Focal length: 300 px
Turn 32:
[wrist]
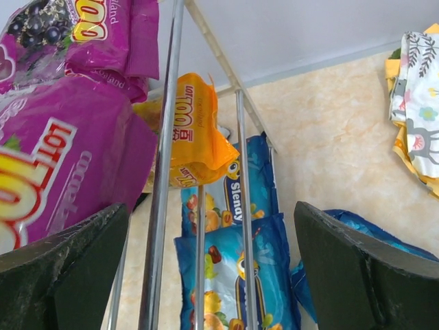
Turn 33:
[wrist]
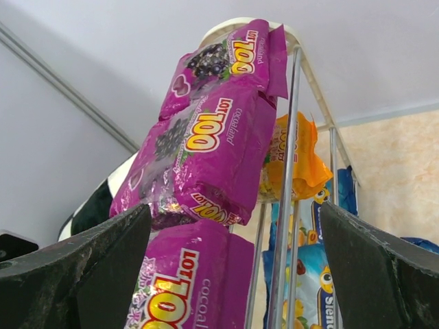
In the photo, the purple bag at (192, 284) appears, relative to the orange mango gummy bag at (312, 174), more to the left.
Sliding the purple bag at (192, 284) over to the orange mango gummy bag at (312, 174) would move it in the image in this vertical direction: up.
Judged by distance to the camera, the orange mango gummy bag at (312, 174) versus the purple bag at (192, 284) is farther.
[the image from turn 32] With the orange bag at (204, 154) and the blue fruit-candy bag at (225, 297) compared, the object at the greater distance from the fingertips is the blue fruit-candy bag.
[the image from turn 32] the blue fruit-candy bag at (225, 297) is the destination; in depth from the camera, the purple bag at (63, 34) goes farther
